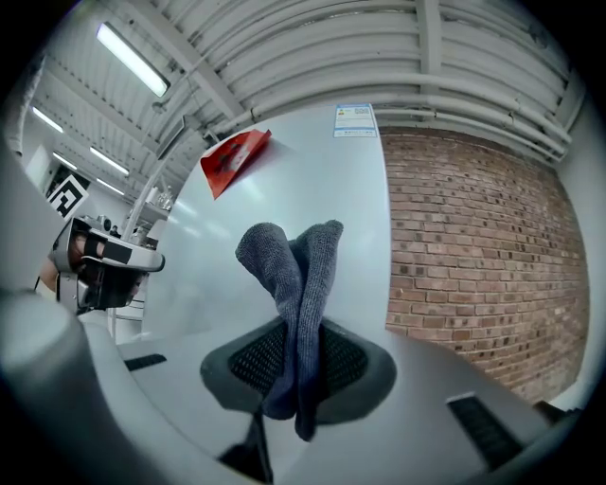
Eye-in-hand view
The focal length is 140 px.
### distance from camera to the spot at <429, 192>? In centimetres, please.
64.0 cm

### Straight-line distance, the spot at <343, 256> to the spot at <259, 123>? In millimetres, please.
376 mm

